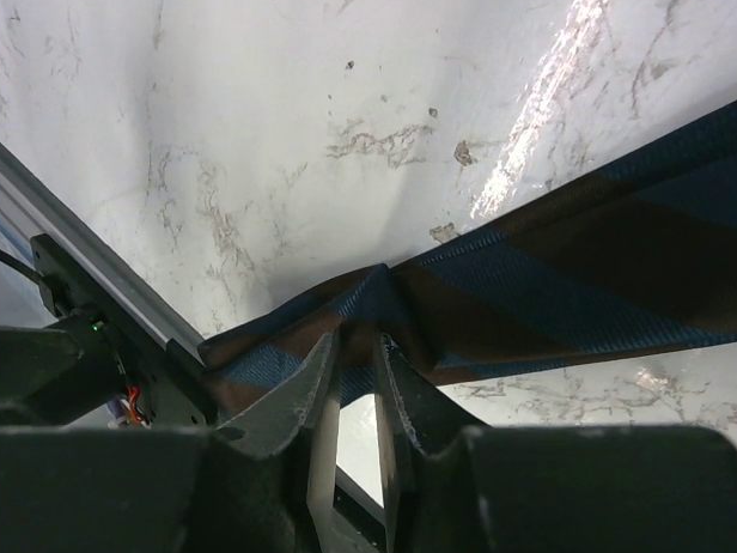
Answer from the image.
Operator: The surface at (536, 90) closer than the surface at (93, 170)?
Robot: yes
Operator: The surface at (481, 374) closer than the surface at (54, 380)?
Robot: yes
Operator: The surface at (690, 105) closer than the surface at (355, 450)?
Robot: yes
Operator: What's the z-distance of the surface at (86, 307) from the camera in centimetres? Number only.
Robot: 30.5
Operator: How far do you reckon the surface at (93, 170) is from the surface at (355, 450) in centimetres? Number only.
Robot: 21.0
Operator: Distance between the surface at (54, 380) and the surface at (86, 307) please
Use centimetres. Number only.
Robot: 5.6
